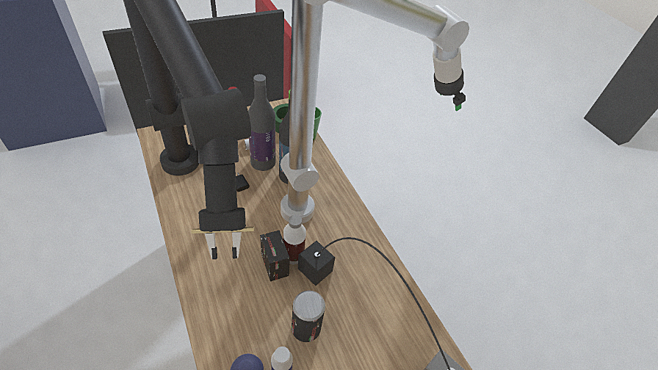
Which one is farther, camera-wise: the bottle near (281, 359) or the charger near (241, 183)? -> The charger is more distant.
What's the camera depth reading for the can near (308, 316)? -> 0.804 m, roughly.
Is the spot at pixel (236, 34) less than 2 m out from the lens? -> Yep.
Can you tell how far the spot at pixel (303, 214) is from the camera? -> 1.077 m from the camera.
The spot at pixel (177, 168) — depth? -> It's about 1.146 m away.
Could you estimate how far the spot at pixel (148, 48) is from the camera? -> 0.838 m or so.
